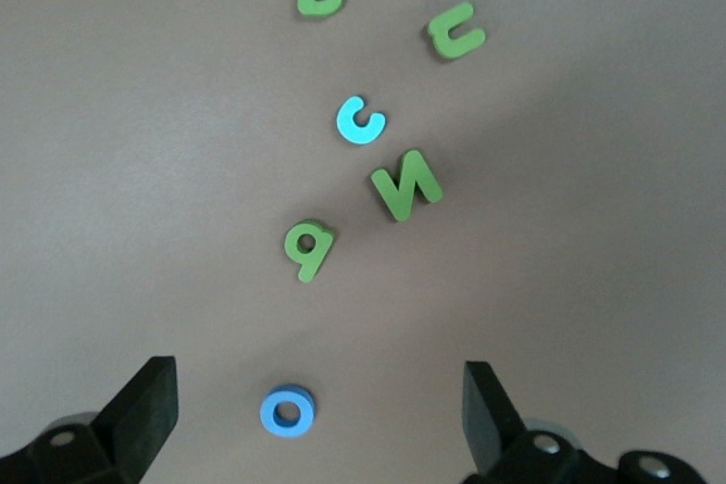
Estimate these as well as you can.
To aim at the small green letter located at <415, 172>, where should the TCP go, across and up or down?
2 inches right, 3 inches up
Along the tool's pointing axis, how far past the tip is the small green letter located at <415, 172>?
around 4 inches
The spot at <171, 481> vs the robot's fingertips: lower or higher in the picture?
lower
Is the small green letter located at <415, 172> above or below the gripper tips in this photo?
above
